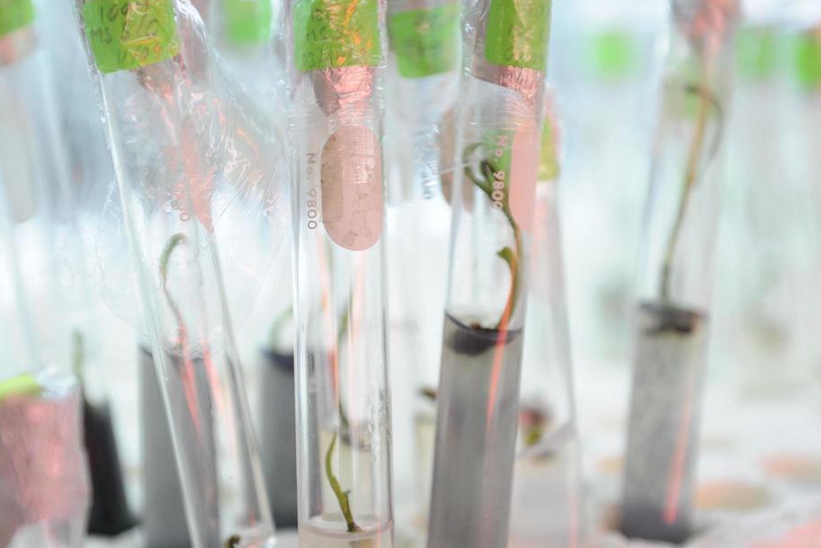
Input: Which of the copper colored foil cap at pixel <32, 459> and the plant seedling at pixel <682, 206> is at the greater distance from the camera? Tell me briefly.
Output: The plant seedling is the farther one.
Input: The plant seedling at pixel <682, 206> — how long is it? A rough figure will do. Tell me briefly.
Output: Around 67 mm, longest side.
